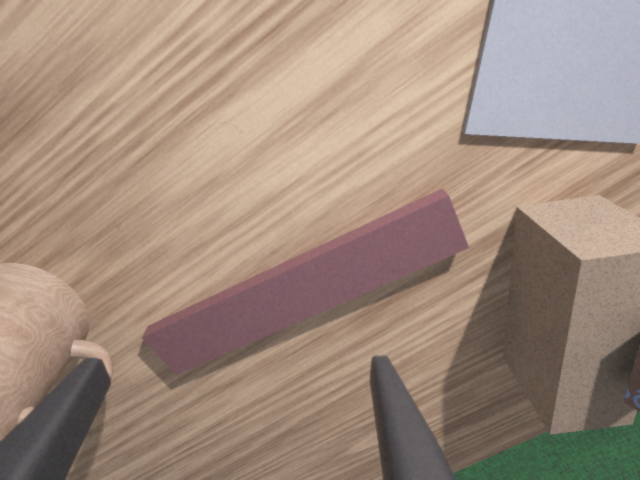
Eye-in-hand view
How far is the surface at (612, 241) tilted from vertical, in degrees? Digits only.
0

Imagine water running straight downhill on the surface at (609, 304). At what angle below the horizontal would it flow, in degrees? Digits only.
0

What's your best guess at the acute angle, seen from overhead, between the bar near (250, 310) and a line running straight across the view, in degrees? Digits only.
27

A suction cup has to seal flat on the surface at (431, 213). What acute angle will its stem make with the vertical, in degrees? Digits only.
0

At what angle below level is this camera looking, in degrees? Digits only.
63

